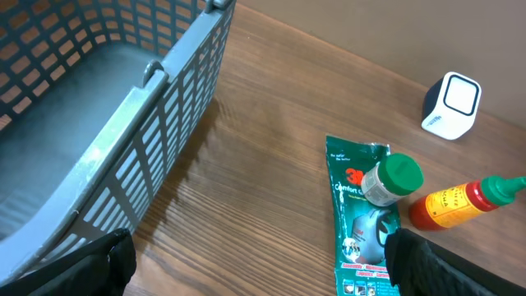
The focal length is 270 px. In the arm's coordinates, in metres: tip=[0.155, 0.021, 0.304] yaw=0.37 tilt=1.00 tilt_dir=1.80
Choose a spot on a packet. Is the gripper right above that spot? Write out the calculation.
Packet: pixel (366, 221)
Going straight down, the gripper lands at: (212, 286)
Offset right in the image ≈ 0.245 m
Offset up in the image ≈ 0.102 m
Image right, in the arm's axes = (cos(yaw), sin(yaw)) = (cos(0.37), sin(0.37)) = (0.932, 0.362)
Image up, in the arm's axes = (-sin(yaw), cos(yaw)) = (-0.362, 0.932)
Move = offset right × image right + offset up × image up = 0.245 × (0.932, 0.362) + 0.102 × (-0.362, 0.932) = (0.191, 0.184) m
Goal = tip + move = (0.155, 0.021) + (0.191, 0.184) = (0.346, 0.205) m
Length of the move = √(0.191² + 0.184²) = 0.265 m
Lined up (within 0.02 m)? 0.265 ≥ 0.02, so no
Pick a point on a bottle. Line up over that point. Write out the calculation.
Bottle: pixel (452, 205)
Going straight down, the gripper lands at: (212, 286)
Offset right in the image ≈ 0.348 m
Offset up in the image ≈ 0.113 m
Image right, in the arm's axes = (cos(yaw), sin(yaw)) = (cos(0.37), sin(0.37)) = (0.932, 0.362)
Image up, in the arm's axes = (-sin(yaw), cos(yaw)) = (-0.362, 0.932)
Move = offset right × image right + offset up × image up = 0.348 × (0.932, 0.362) + 0.113 × (-0.362, 0.932) = (0.283, 0.231) m
Goal = tip + move = (0.155, 0.021) + (0.283, 0.231) = (0.438, 0.252) m
Length of the move = √(0.283² + 0.231²) = 0.365 m
Already lined up (within 0.02 m)? 0.365 ≥ 0.02, so no
